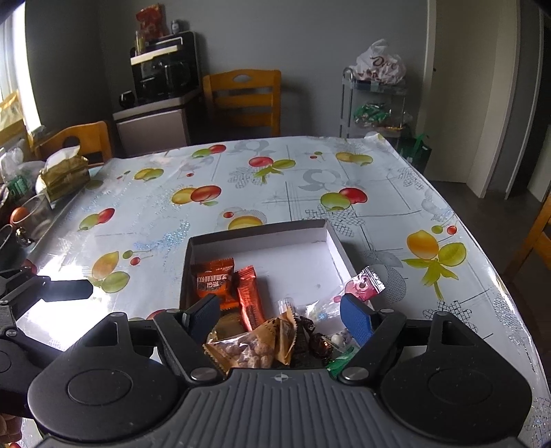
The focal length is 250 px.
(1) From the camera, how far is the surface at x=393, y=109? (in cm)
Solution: 124.4 cm
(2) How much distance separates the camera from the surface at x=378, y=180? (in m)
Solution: 0.496 m
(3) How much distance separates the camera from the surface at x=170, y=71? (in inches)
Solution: 41.9 in
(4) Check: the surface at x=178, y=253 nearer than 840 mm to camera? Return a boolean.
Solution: true
